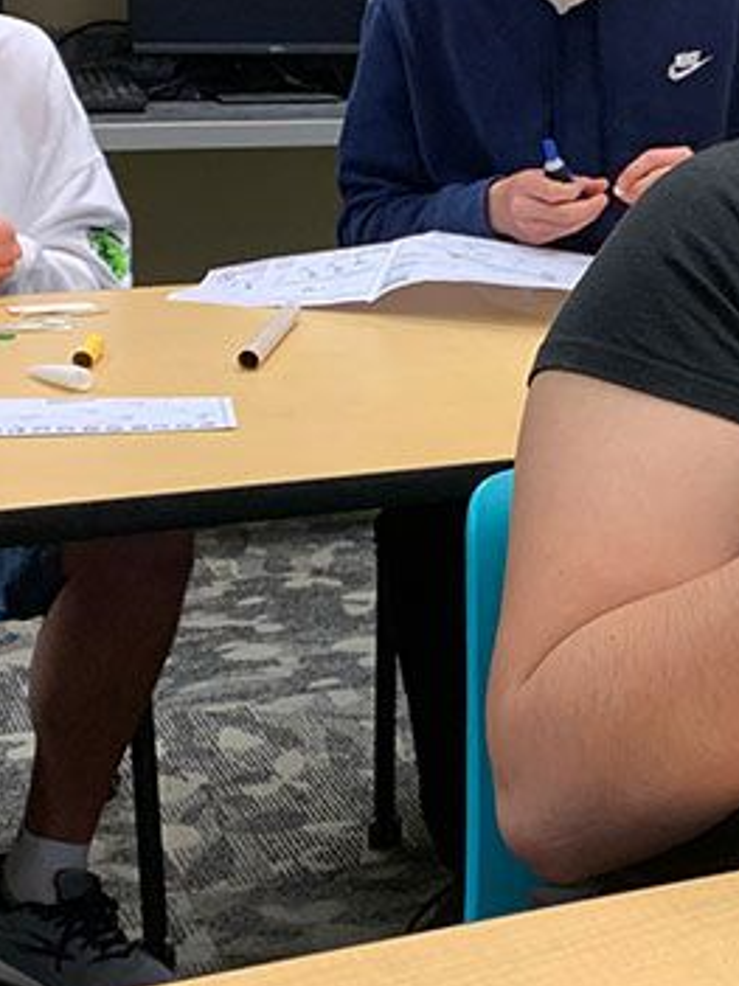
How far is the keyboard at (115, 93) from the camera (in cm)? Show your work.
Edge pixels: (76, 90), (145, 92)
True size ≈ 12.8 cm
Size in pixels = √((145 − 76)² + (92 − 90)²) = 69 px
Focal length ≈ 1910 px
Depth = focal length × true size / size in pixels = 1910 × 12.8 / 69 = 354.3 cm
